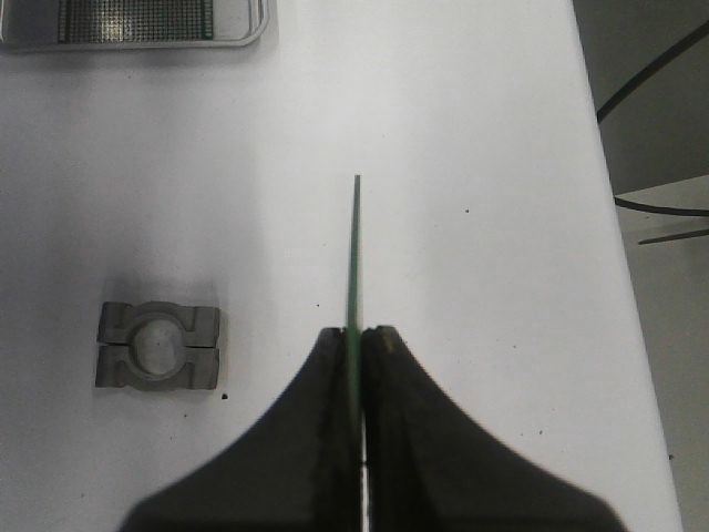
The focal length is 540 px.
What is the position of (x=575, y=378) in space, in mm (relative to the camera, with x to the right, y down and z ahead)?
(109, 68, 270)

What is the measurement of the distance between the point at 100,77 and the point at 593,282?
277 mm

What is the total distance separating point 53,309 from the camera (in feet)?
0.843

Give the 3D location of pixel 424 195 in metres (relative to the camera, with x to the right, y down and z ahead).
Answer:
(0.037, -0.024, 0.286)

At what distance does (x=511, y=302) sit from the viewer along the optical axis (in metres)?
0.277

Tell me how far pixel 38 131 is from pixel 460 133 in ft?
0.714

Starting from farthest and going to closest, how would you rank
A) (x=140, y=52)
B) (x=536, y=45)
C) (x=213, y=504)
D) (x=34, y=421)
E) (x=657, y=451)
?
(x=536, y=45), (x=140, y=52), (x=657, y=451), (x=34, y=421), (x=213, y=504)

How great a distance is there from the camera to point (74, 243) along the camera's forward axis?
26.5cm

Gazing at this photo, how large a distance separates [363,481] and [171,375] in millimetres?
175

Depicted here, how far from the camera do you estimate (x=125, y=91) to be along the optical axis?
0.933 feet

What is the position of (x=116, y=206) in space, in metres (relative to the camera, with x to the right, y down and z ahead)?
(-0.118, -0.017, 0.271)

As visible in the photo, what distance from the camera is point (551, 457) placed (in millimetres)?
261

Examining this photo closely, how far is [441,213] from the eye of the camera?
0.284 m

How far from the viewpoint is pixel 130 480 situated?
24.3 centimetres

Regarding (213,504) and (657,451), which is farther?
(657,451)

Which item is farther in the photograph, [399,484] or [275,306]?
[275,306]

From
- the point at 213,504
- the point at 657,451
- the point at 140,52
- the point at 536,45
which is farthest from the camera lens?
the point at 536,45

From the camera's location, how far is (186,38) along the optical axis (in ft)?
0.952

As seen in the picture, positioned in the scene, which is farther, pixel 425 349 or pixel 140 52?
pixel 140 52

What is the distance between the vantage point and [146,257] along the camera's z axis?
0.266 m

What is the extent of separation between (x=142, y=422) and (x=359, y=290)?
11.7 cm

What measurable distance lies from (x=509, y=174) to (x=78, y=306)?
22.6 cm

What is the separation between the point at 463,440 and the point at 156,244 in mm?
225
